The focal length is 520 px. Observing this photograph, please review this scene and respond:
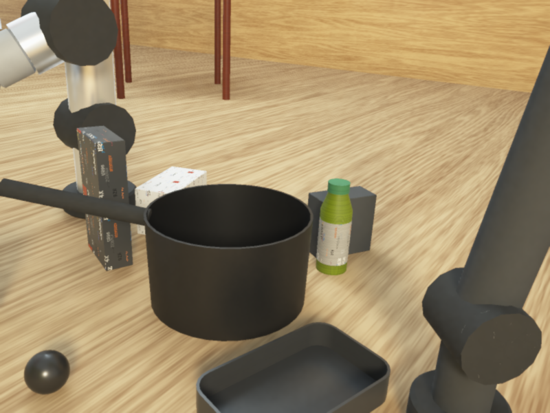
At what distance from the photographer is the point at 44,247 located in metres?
0.757

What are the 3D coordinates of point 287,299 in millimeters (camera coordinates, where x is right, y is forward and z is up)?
(14, 583, -105)

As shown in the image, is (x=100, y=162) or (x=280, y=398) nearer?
(x=280, y=398)

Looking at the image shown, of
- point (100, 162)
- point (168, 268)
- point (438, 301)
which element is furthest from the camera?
point (100, 162)

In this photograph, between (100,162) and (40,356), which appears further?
(100,162)

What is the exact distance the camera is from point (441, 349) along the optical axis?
0.433 meters

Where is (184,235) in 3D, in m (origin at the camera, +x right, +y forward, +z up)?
(-0.123, 0.702, -0.040)

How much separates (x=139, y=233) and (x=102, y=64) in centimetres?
26.8

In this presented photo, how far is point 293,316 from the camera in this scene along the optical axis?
608 millimetres

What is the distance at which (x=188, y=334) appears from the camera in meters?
0.574

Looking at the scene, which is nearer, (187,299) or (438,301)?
(438,301)

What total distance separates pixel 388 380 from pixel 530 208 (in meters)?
0.216

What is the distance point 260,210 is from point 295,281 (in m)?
0.155

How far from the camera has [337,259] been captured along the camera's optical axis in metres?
0.708

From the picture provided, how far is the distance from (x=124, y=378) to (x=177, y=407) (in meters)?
0.068

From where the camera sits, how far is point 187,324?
569 millimetres

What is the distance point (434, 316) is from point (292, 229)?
285mm

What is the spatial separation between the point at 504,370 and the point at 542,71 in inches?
8.83

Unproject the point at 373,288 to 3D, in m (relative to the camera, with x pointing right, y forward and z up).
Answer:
(0.132, 0.688, -0.110)

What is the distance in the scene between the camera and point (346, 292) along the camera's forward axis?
2.216 feet

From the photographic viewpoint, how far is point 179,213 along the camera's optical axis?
0.686m

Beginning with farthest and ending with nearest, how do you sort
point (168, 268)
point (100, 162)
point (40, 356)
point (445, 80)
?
1. point (445, 80)
2. point (100, 162)
3. point (168, 268)
4. point (40, 356)

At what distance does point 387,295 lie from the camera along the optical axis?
0.674 meters
